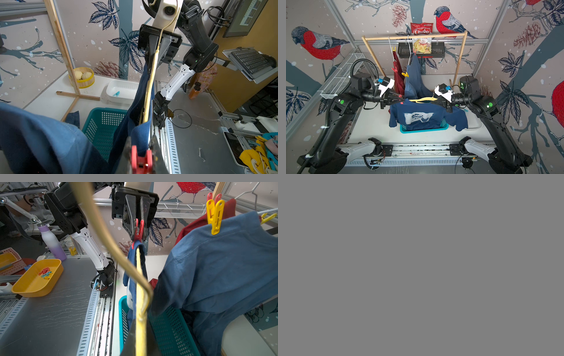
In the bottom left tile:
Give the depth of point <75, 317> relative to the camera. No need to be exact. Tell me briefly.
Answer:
Roughly 19 inches from the viewpoint.
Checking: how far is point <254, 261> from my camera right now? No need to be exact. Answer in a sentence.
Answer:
It's about 10 inches away.
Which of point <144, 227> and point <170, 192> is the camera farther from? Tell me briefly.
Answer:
Farther: point <170, 192>
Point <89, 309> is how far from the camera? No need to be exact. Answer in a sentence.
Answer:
I'd say 20 inches.
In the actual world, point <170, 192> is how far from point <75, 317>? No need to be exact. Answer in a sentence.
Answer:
The distance is about 34 inches.
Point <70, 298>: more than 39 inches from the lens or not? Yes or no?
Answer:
No.
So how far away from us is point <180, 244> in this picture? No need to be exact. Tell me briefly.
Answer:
Roughly 8 inches from the viewpoint.
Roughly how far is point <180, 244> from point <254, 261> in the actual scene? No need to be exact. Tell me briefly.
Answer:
Around 9 inches.
